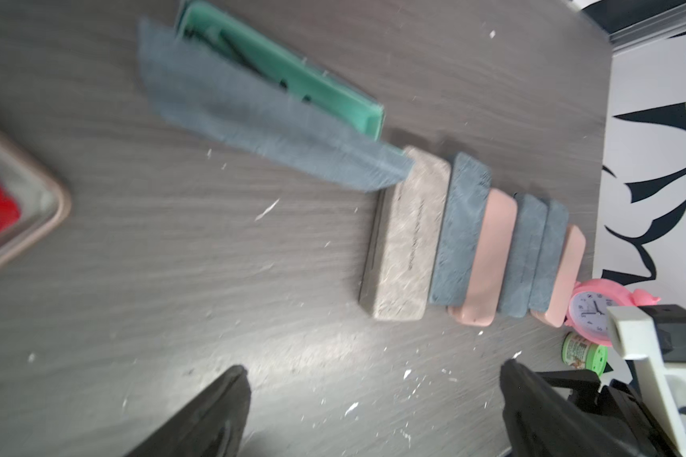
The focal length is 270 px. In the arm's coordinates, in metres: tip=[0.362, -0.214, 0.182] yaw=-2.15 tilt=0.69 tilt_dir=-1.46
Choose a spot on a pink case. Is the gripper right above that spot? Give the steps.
Pink case: at (477, 311)
Going straight down, the gripper lands at: (271, 285)
Error right in the picture ≈ 0.241 m
Error up in the picture ≈ -0.058 m
Picture right, in the arm's axes = (cos(yaw), sin(yaw)) = (cos(-2.15), sin(-2.15)) = (-0.547, -0.837)
Picture up, in the arm's axes = (-sin(yaw), cos(yaw)) = (0.837, -0.547)
Move = error right × picture right + error up × picture up = 0.241 × (-0.547, -0.837) + (-0.058) × (0.837, -0.547) = (-0.180, -0.170) m
Goal = tip + move = (0.362, -0.214) + (-0.180, -0.170) = (0.182, -0.384) m
Distance to move = √((-0.180)² + (-0.170)²) = 0.248 m
Lined up (within 0.02 m)? 0.248 ≥ 0.02, so no
